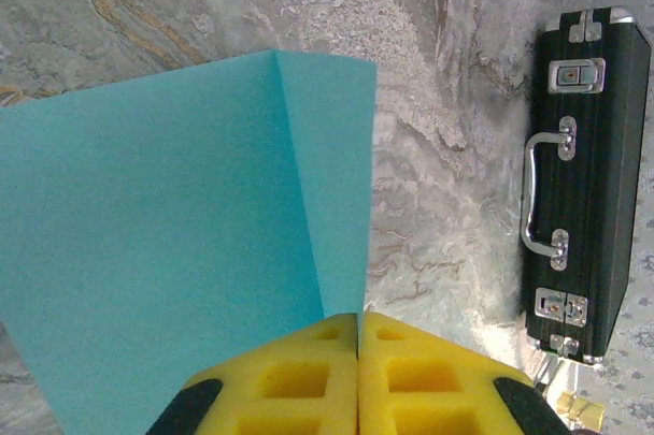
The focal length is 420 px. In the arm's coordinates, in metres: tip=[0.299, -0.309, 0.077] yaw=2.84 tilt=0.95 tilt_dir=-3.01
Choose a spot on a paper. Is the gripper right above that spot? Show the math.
Paper: pixel (161, 242)
Going straight down, the gripper lands at: (205, 280)
Offset right in the image ≈ -0.013 m
Offset up in the image ≈ 0.015 m
Image right, in the arm's axes = (cos(yaw), sin(yaw)) = (cos(2.84), sin(2.84)) = (-0.955, 0.297)
Image up, in the arm's axes = (-sin(yaw), cos(yaw)) = (-0.297, -0.955)
Move = offset right · image right + offset up · image up = -0.013 · (-0.955, 0.297) + 0.015 · (-0.297, -0.955) = (0.008, -0.018) m
Target = tip + move = (0.299, -0.309) + (0.008, -0.018) = (0.307, -0.327) m
Length of the move = √(0.008² + (-0.018)²) = 0.01970 m
Lined up (within 0.02 m)? 0.01970 < 0.02, so yes
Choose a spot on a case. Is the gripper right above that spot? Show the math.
Case: pixel (581, 177)
Going straight down, the gripper lands at: (205, 280)
Offset right in the image ≈ 0.309 m
Offset up in the image ≈ 0.010 m
Image right, in the arm's axes = (cos(yaw), sin(yaw)) = (cos(2.84), sin(2.84)) = (-0.955, 0.297)
Image up, in the arm's axes = (-sin(yaw), cos(yaw)) = (-0.297, -0.955)
Move = offset right · image right + offset up · image up = 0.309 · (-0.955, 0.297) + 0.010 · (-0.297, -0.955) = (-0.298, 0.082) m
Target = tip + move = (0.299, -0.309) + (-0.298, 0.082) = (0.001, -0.227) m
Length of the move = √((-0.298)² + 0.082²) = 0.309 m
Lined up (within 0.02 m)? 0.309 ≥ 0.02, so no
